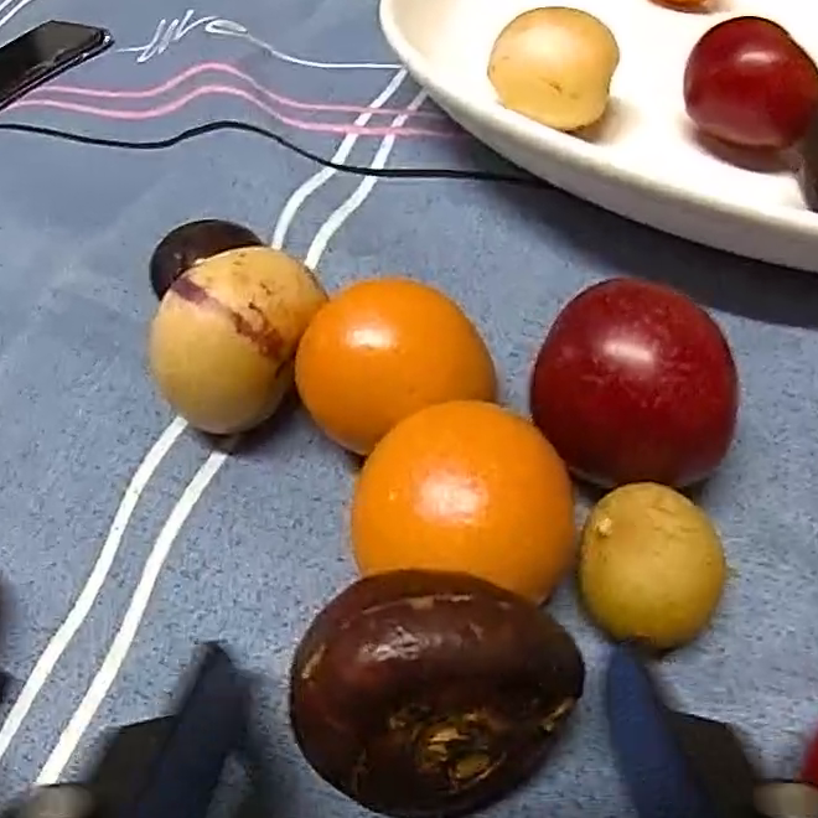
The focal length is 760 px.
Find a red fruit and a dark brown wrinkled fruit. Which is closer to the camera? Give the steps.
Red fruit: at (632, 372), depth: about 12.4 cm
Dark brown wrinkled fruit: at (433, 684), depth: about 9.4 cm
Depths: 9.4 < 12.4
Closer to the camera: dark brown wrinkled fruit
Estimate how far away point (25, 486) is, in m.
0.161
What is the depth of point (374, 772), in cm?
9.8
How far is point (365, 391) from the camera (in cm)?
13.6
